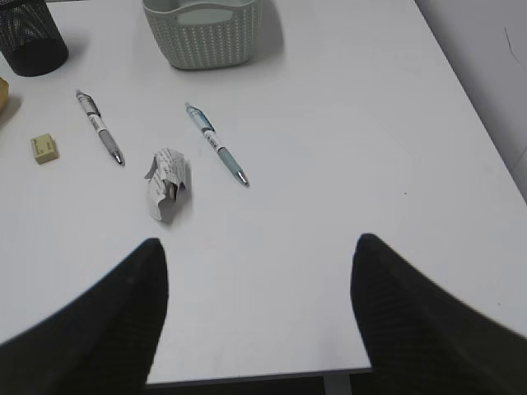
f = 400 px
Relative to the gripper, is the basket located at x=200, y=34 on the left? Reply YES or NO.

YES

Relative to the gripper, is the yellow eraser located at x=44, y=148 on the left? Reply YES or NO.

YES

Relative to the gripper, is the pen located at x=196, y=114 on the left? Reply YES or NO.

YES

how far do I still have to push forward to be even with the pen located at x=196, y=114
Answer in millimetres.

The pen located at x=196, y=114 is 372mm ahead.

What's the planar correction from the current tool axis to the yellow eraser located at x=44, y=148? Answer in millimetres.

It's 231mm left and 78mm down.

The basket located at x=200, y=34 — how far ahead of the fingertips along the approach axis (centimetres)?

Roughly 41.8cm.

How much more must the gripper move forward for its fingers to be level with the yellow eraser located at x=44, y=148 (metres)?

I'd say 0.329m.

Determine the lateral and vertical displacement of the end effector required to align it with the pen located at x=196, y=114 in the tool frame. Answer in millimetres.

You'd move 70mm left and 52mm down.

